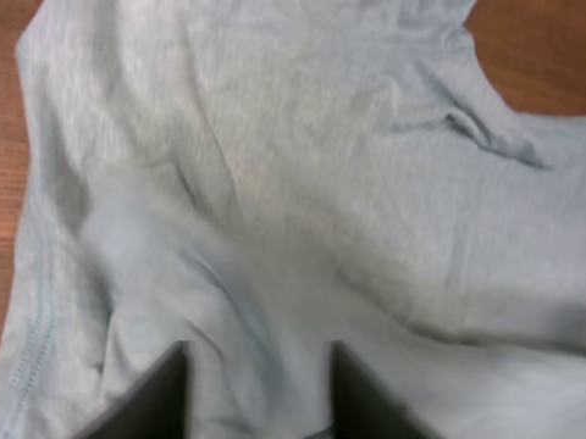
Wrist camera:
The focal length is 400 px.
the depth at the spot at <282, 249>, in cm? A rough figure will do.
In this image, the depth of the spot at <282, 249> is roughly 23cm.

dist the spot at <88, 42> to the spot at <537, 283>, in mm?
The spot at <88, 42> and the spot at <537, 283> sit about 345mm from each other.

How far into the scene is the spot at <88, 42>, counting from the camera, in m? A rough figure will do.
The estimated depth of the spot at <88, 42> from the camera is 0.18m.

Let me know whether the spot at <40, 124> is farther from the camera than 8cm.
yep

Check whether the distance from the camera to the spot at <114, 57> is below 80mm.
nope

